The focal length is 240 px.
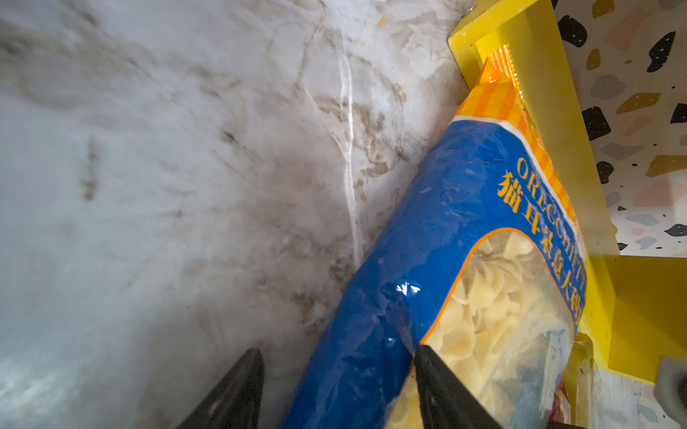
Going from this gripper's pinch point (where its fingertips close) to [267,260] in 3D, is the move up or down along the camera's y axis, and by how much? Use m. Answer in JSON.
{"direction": "up", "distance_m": 0.037}

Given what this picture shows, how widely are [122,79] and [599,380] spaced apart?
664 millimetres

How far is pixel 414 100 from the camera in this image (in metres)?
0.155

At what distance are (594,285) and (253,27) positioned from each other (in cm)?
48.0

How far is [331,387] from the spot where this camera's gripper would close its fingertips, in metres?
0.015

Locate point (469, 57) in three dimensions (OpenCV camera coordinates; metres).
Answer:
(0.096, -0.115, 0.175)

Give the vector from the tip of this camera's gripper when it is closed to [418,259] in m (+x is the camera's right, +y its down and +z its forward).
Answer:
(0.033, -0.038, 0.004)

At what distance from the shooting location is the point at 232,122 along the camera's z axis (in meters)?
0.094

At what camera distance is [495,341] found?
0.385ft

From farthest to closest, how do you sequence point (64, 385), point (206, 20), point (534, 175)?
point (534, 175) > point (206, 20) > point (64, 385)

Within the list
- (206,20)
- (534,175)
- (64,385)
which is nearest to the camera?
(64,385)

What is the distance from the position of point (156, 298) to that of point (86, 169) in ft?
0.137

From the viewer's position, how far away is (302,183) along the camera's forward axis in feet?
0.360

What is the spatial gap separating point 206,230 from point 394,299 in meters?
0.074

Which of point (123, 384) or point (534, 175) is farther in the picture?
point (534, 175)

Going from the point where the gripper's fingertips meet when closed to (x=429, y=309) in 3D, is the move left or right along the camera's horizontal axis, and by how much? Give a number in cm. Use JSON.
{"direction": "right", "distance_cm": 3.5}

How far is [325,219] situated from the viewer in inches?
4.57

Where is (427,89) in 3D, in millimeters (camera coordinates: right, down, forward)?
(60, -86, 162)

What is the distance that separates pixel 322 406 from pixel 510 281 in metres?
0.106

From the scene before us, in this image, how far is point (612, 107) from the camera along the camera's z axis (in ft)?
1.161

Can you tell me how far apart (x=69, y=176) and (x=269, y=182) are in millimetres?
58

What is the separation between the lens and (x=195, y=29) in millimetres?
88

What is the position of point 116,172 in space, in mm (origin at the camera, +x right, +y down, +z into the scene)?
(-69, -16, 75)

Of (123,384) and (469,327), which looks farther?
(469,327)

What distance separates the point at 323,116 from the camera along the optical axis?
0.383 ft

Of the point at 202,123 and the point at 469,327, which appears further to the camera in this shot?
the point at 469,327

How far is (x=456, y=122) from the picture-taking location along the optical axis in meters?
0.144
